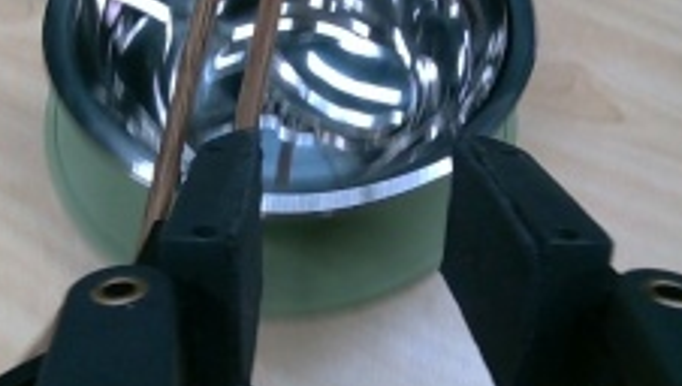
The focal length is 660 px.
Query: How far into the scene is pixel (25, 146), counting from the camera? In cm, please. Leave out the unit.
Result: 21.6
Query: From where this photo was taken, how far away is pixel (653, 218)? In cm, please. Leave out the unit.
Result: 21.3
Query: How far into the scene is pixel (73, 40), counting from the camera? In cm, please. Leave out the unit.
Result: 17.4
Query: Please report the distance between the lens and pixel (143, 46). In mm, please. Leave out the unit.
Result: 199
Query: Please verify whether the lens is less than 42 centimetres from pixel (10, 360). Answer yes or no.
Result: Yes
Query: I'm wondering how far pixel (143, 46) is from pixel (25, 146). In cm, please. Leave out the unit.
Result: 5.7
